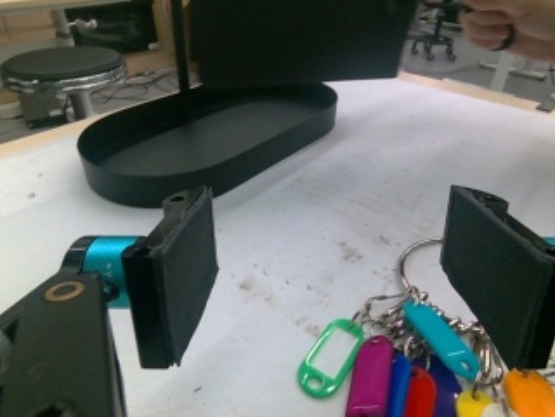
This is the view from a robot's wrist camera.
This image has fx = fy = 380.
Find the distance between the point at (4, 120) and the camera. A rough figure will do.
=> 202 cm
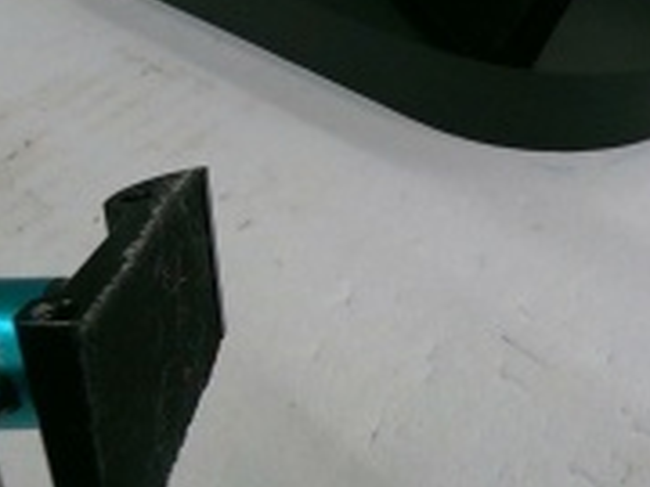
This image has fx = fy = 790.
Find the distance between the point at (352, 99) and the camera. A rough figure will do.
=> 28 cm
